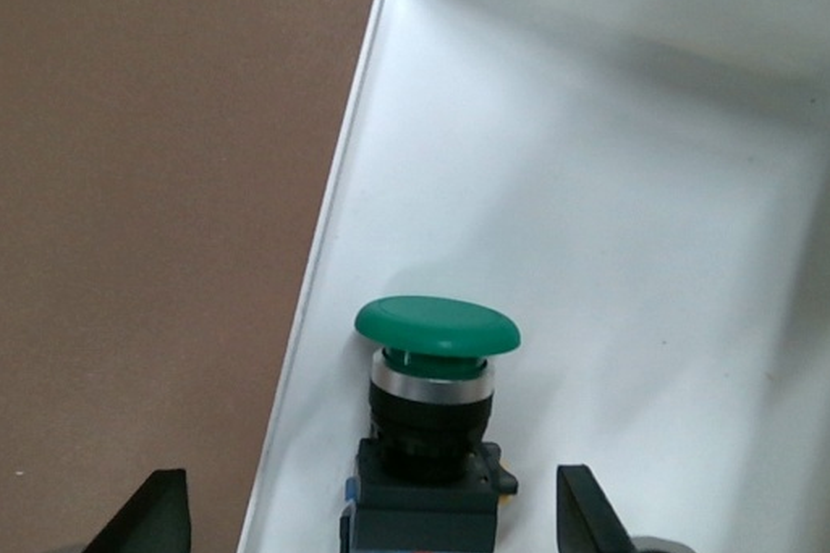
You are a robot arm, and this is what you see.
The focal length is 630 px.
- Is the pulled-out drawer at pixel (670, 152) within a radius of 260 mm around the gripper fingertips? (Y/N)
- Y
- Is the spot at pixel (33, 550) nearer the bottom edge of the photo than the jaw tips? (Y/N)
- Y
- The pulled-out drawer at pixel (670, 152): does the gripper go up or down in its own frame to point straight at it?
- up
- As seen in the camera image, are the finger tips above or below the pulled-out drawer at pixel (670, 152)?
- below
